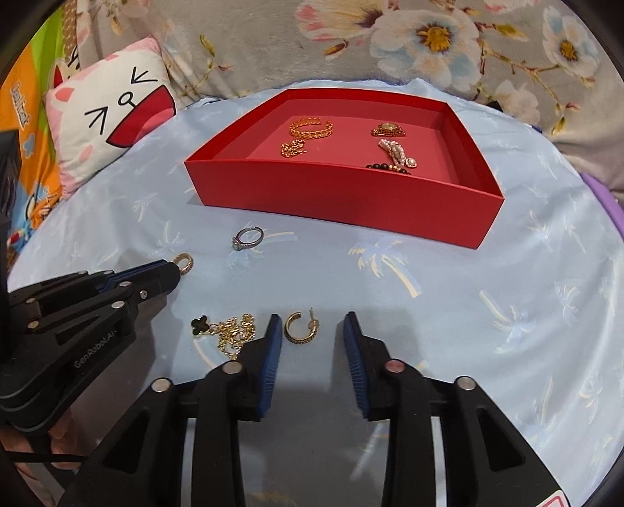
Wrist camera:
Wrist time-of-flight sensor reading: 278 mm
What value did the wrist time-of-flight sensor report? The wrist time-of-flight sensor reported 278 mm.
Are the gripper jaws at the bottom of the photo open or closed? Open
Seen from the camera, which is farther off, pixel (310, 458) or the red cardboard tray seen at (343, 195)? the red cardboard tray seen at (343, 195)
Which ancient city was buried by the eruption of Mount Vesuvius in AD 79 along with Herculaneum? Pompeii was buried by the eruption along with Herculaneum.
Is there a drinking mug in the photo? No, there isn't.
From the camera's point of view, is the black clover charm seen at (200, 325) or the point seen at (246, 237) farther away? the point seen at (246, 237)
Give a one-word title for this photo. Jewelry
